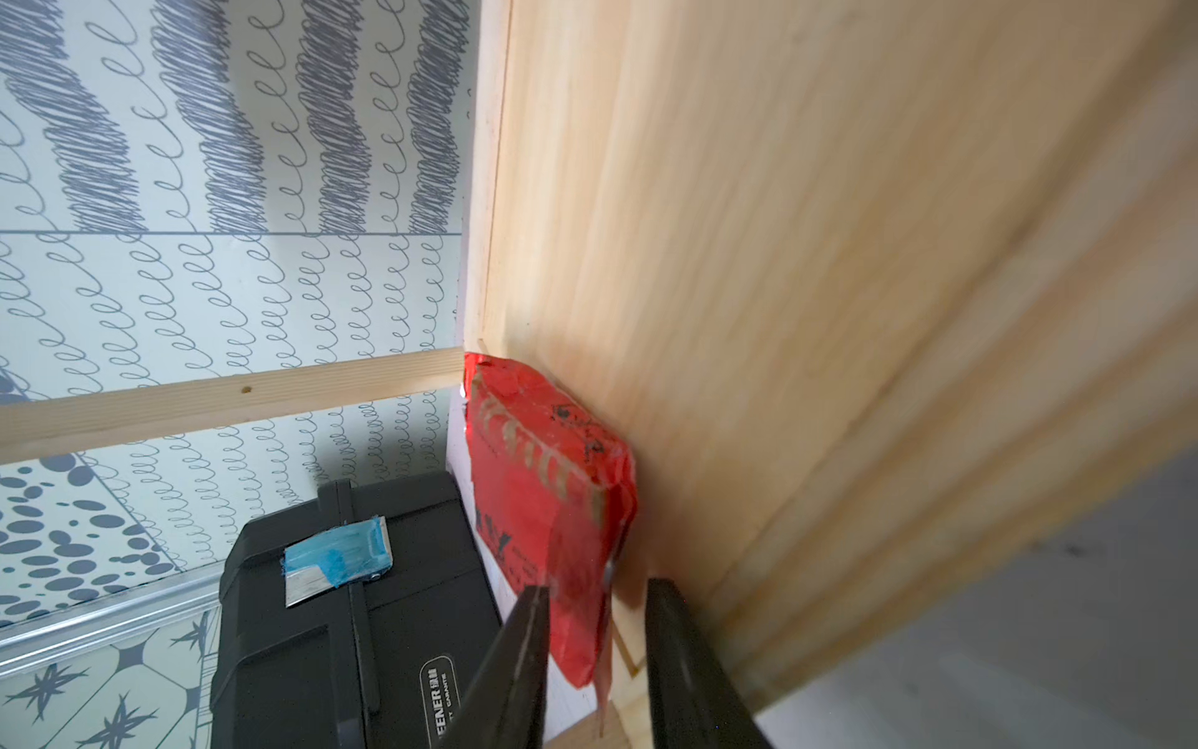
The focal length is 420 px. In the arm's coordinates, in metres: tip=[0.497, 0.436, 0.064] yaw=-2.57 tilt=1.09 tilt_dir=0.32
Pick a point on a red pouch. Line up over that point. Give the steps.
Red pouch: pixel (551, 466)
Where the gripper would land: (595, 605)
Gap right in the image ≈ -0.010 m
Gap up in the image ≈ 0.028 m
Image right, in the arm's axes = (cos(yaw), sin(yaw)) = (cos(-2.57), sin(-2.57)) = (-0.841, -0.541)
Image up, in the arm's axes = (-sin(yaw), cos(yaw)) = (0.541, -0.841)
Move = gap right × image right + gap up × image up = -0.010 × (-0.841, -0.541) + 0.028 × (0.541, -0.841) = (0.024, -0.018) m
New position = tip + move = (0.497, 0.436) + (0.024, -0.018) = (0.521, 0.418) m
Length of the move = √(0.024² + (-0.018)²) = 0.030 m
Lined up before the move (within 0.02 m)? 0.030 ≥ 0.02, so no
